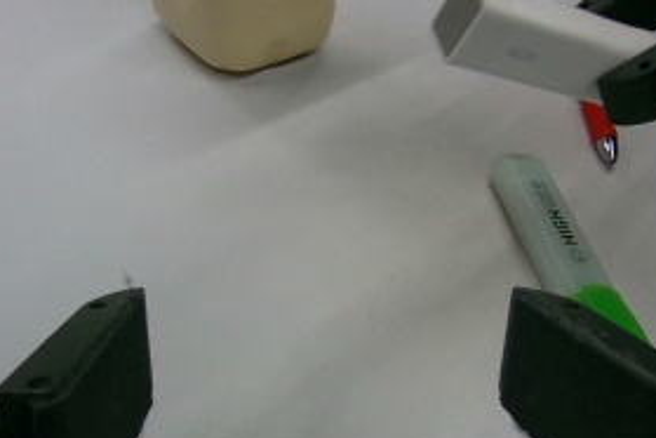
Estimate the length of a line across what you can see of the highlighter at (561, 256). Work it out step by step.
Actual size: about 2.5 cm
Endpoints: (536, 272), (586, 241)
Size in pixels = sqrt((586 - 536)^2 + (272 - 241)^2) = 59 px
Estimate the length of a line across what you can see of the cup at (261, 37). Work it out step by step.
Actual size: about 8.3 cm
Endpoints: (175, 37), (325, 37)
Size in pixels = 325 - 175 = 150 px
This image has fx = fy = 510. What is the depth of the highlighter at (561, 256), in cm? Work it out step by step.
Distance from the camera = focal length * actual size / size in pixels = 510 * 2.5 / 59 = 21.6 cm
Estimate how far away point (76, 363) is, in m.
0.071
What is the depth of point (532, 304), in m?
0.088
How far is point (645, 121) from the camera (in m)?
0.159
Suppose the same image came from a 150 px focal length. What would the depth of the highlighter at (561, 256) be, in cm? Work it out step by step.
Distance from the camera = focal length * actual size / size in pixels = 150 * 2.5 / 59 = 6.4 cm
